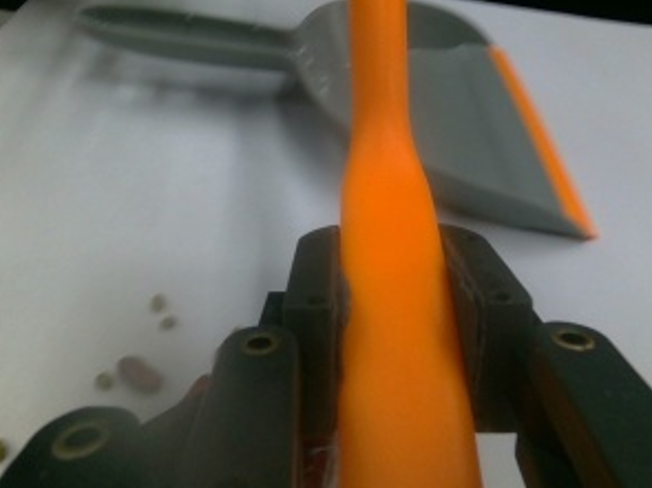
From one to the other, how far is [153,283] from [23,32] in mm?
204

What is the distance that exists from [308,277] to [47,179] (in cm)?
17.5

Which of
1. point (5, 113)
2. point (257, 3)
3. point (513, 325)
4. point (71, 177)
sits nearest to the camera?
point (513, 325)

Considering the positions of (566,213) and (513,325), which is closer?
(513,325)

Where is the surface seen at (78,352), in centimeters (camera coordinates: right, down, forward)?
(-8.2, 3.6, 16.2)

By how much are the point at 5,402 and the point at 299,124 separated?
0.176 m

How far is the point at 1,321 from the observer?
16.6cm

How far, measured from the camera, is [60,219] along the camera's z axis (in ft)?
0.646

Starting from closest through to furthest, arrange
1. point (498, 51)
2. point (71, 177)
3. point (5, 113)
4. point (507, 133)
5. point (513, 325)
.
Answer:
point (513, 325) < point (71, 177) < point (5, 113) < point (507, 133) < point (498, 51)

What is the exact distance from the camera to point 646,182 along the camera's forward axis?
26.4cm

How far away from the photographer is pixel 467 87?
0.298 m

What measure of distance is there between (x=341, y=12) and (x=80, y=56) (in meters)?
0.150

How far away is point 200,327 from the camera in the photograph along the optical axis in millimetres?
173

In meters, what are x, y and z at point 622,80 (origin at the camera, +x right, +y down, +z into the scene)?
(0.220, -0.121, 0.343)

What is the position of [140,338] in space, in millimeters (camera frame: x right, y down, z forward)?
(-63, 33, 167)

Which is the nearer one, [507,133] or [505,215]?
[505,215]

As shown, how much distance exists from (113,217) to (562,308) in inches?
7.49

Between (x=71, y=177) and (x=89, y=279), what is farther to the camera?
(x=71, y=177)

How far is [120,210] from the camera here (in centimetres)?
20.4

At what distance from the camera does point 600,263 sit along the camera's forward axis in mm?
218

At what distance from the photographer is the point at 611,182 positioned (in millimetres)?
260

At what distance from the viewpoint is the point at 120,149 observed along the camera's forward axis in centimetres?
22.8

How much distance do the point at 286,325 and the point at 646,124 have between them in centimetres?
32.9
